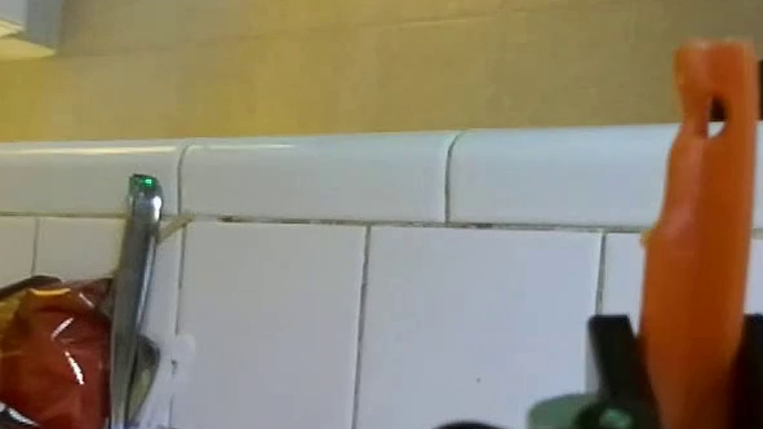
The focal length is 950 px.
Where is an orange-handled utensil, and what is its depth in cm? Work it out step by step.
Location: (697, 242)
Opposite edges: (644, 264), (747, 274)
Apparent size = √((747 − 644)² + (274 − 264)²) = 103 px
Real size ≈ 1.7 cm
Distance from the camera = focal length × real size ÷ apparent size = 950 × 1.7 ÷ 103 = 15.7 cm
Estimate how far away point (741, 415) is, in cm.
15.9
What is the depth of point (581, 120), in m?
1.532
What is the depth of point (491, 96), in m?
1.620
